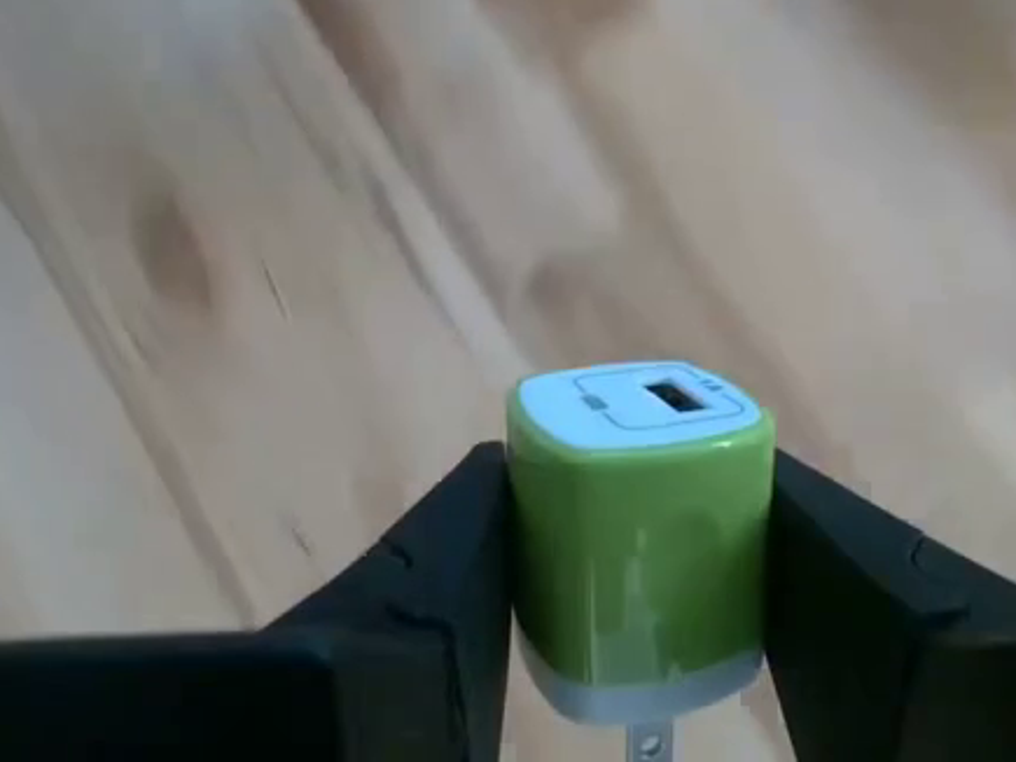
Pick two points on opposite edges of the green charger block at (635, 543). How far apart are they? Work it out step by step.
Physical size ≈ 2.8 cm
Opposite edges: (517, 543), (764, 543)
Size in pixels = 764 − 517 = 247 px
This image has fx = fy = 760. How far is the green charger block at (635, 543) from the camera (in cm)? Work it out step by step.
Depth = focal length × physical size / size in pixels = 760 × 2.8 / 247 = 8.6 cm
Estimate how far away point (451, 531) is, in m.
0.076
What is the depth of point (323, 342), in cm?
19.8
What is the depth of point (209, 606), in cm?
18.5
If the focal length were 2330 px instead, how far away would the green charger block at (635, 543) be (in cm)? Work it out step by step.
Depth = focal length × physical size / size in pixels = 2330 × 2.8 / 247 = 26.4 cm
